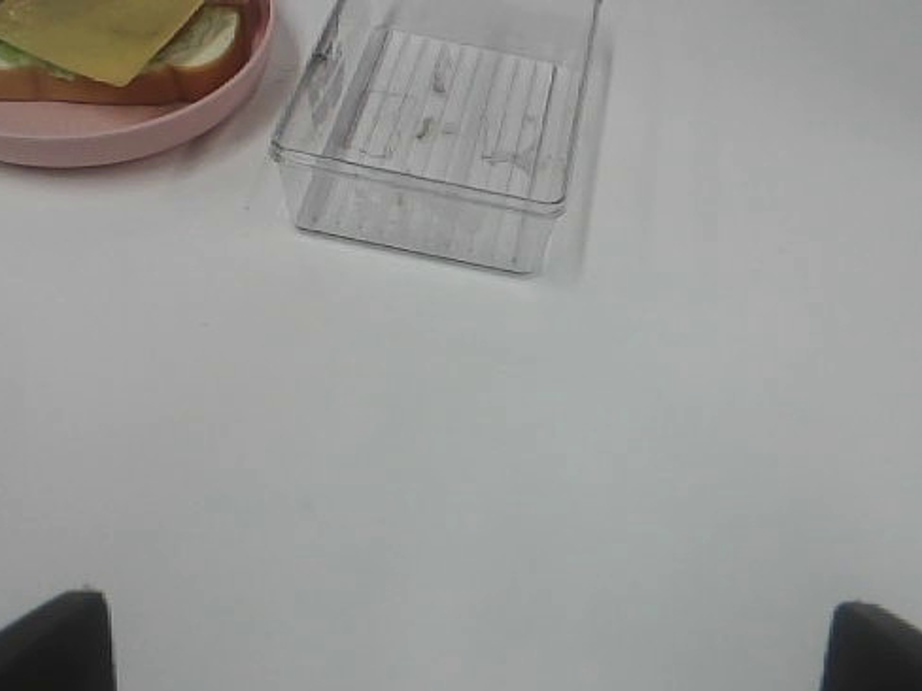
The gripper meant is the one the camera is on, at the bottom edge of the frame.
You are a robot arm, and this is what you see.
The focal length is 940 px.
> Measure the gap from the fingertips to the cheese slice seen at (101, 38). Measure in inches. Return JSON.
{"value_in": 17.7}
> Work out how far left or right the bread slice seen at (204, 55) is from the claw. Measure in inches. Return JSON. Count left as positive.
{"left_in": 5.0}
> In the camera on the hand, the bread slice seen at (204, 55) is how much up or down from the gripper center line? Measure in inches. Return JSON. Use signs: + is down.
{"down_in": -2.9}
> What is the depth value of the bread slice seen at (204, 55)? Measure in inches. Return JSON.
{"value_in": 18.7}
